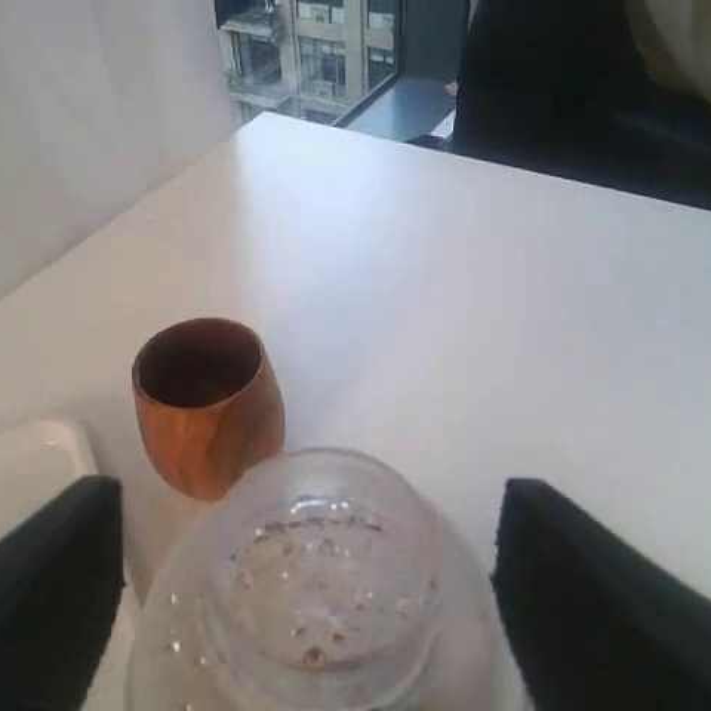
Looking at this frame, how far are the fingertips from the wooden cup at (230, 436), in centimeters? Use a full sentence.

Right now, the wooden cup at (230, 436) is 23.8 centimeters from the gripper tips.

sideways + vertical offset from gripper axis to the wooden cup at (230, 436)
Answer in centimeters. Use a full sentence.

Aligning the claw with the wooden cup at (230, 436) in the tool frame takes 3.5 centimeters to the left and 10.4 centimeters down.

